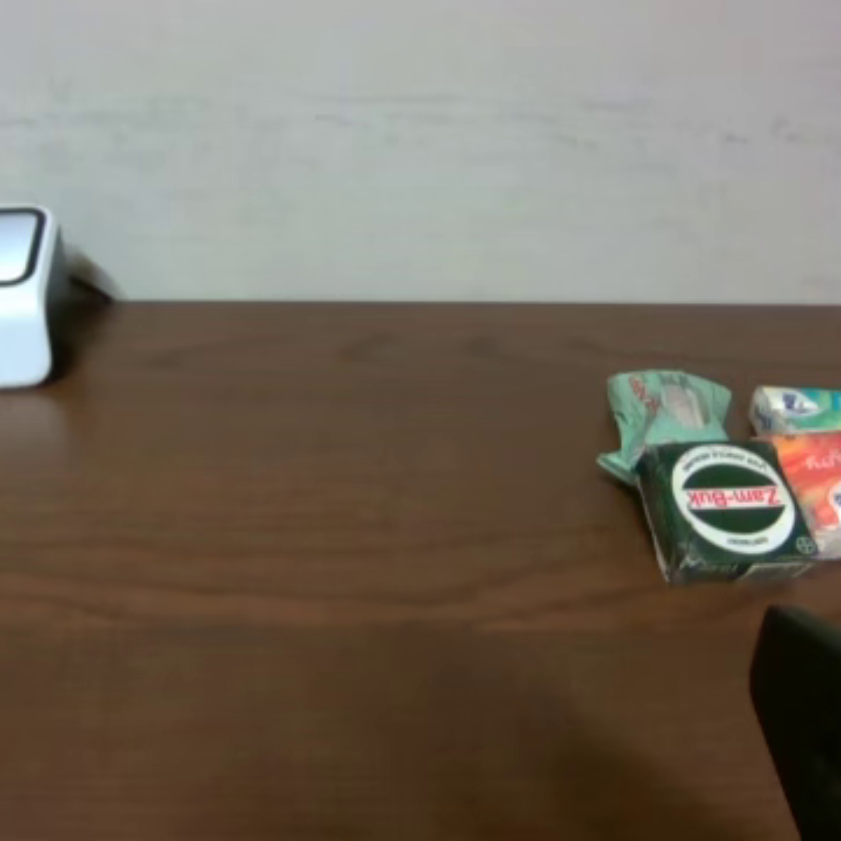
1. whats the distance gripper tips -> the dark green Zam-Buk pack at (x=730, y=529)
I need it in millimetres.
295 mm.
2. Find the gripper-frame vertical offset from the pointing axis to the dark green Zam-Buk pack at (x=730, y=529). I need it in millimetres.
113 mm down.
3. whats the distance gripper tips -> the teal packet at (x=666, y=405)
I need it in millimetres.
371 mm.
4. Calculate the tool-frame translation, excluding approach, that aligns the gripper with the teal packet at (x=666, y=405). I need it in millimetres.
175 mm right / 96 mm down.
